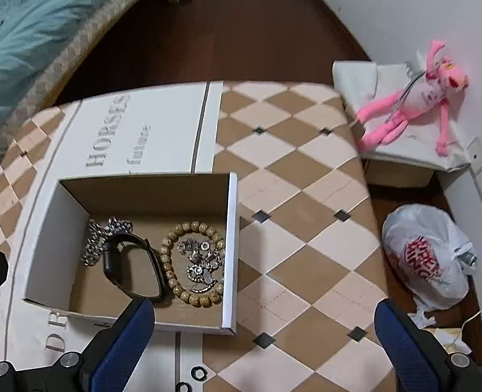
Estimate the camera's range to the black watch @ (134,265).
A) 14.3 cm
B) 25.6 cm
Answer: B) 25.6 cm
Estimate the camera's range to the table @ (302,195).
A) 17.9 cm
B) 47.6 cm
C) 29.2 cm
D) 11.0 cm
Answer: C) 29.2 cm
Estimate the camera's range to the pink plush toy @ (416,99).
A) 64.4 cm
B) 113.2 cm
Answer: A) 64.4 cm
